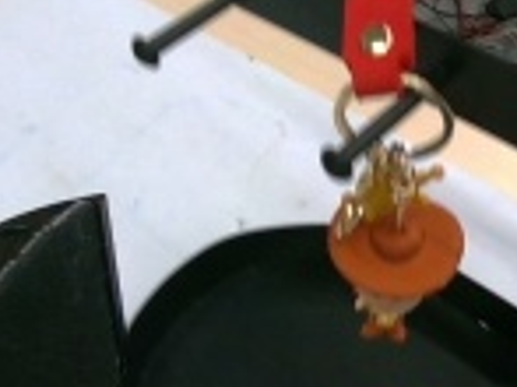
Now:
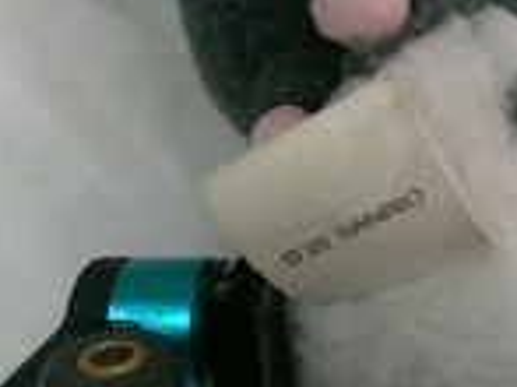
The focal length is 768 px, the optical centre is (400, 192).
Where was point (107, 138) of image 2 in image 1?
out of view
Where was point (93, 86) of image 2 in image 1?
out of view
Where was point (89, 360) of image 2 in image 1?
on the gripper
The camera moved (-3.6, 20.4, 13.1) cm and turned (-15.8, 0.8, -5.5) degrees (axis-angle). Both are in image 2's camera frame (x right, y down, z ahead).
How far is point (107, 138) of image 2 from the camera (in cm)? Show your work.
Match in image 1: out of view, so can't triangulate
Depth by eye ≈ 12.9 cm
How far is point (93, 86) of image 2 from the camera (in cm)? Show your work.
Match in image 1: out of view, so can't triangulate
Depth by eye ≈ 13.3 cm
